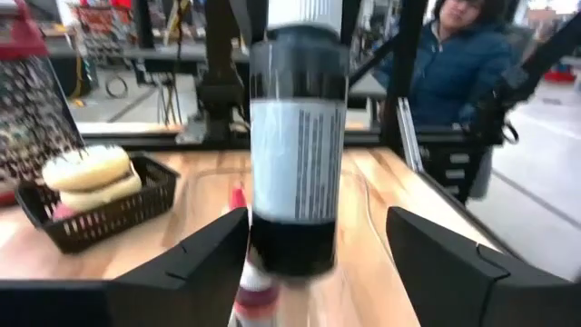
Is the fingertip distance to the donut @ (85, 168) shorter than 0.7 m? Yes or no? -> yes
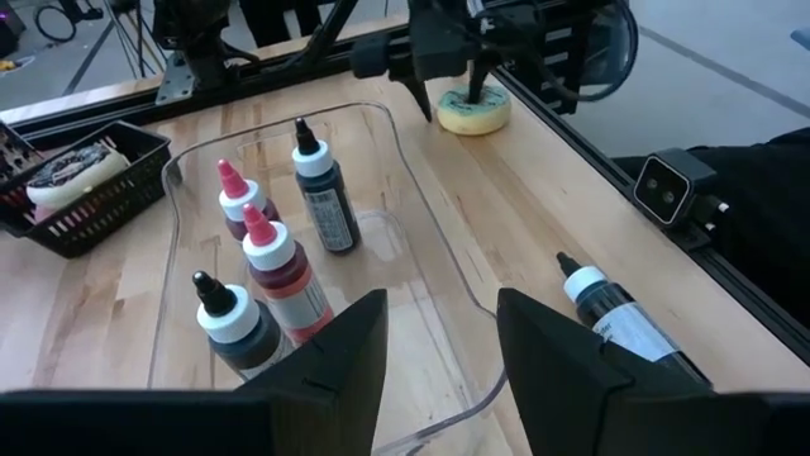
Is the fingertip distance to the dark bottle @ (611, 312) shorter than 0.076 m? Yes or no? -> no
